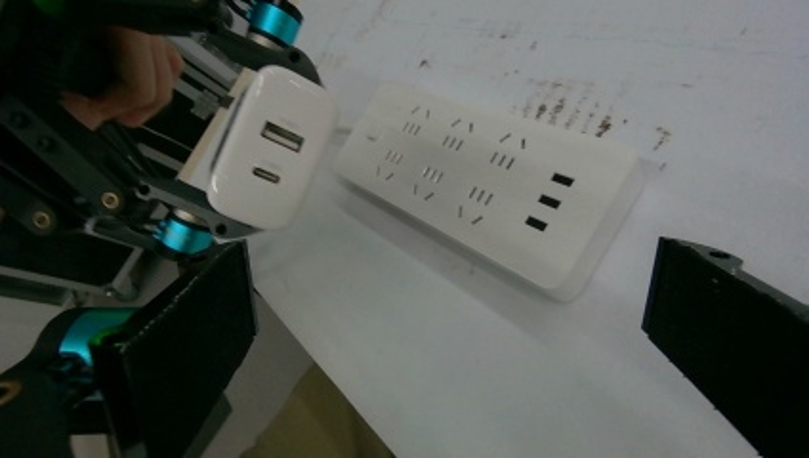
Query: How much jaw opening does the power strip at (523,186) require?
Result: About 0.084 meters across.
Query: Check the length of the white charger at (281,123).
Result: Somewhere around 0.045 meters.
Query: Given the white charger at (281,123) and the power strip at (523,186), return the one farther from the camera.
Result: The power strip is further.
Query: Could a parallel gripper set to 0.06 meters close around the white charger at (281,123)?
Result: Yes
